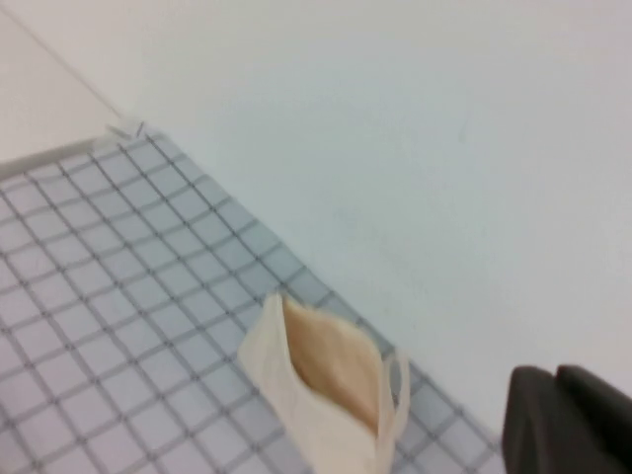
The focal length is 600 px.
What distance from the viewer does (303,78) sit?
0.617 m

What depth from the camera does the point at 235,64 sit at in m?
0.683

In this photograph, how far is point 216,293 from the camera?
725mm

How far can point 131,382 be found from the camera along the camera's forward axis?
2.048 ft

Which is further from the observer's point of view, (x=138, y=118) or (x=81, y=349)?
(x=138, y=118)

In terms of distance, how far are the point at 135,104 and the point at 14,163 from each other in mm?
184

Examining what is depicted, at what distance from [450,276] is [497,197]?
0.108 metres

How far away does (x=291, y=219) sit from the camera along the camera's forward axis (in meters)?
0.733

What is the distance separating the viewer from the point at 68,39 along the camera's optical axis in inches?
36.79

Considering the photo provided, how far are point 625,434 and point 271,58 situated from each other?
1.977ft

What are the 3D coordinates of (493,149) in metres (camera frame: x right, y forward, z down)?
(0.148, 0.497, -0.083)

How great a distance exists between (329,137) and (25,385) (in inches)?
15.55

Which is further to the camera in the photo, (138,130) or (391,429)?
(138,130)

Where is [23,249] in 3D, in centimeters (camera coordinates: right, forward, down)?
(-34.1, 70.9, -0.1)

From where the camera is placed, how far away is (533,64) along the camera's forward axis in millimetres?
443

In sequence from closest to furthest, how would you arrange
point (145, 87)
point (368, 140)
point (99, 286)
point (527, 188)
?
point (527, 188)
point (368, 140)
point (99, 286)
point (145, 87)

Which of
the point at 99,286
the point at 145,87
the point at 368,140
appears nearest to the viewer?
the point at 368,140

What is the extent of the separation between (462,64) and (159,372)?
1.400ft

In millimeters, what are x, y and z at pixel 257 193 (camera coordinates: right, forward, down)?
(-72, 761, -72)

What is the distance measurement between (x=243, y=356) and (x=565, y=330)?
12.72 inches

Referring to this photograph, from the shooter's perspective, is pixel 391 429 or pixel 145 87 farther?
pixel 145 87

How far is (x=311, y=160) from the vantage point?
0.662 meters

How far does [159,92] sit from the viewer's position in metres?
0.820
